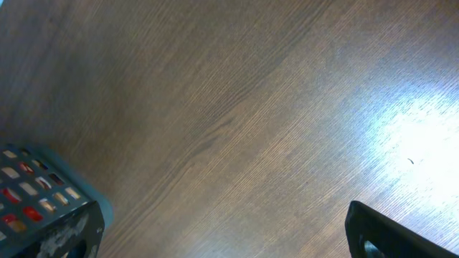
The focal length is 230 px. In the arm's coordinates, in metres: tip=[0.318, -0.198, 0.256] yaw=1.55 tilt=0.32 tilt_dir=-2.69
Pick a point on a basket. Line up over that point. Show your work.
Basket: at (50, 208)
Where the gripper would land: (254, 126)
Error right in the picture ~ -0.276 m
Error up in the picture ~ -0.109 m
Picture right, in the arm's axes = (cos(yaw), sin(yaw)) = (cos(1.55), sin(1.55)) = (0.021, 1.000)
Picture up, in the arm's axes = (-sin(yaw), cos(yaw)) = (-1.000, 0.021)
Move = error right * picture right + error up * picture up = -0.276 * (0.021, 1.000) + (-0.109) * (-1.000, 0.021) = (0.103, -0.278) m
Goal = tip + move = (0.318, -0.198) + (0.103, -0.278) = (0.421, -0.476) m
Distance to move = sqrt(0.103**2 + (-0.278)**2) = 0.296 m
Lined up already (within 0.02 m)? 0.296 >= 0.02, so no
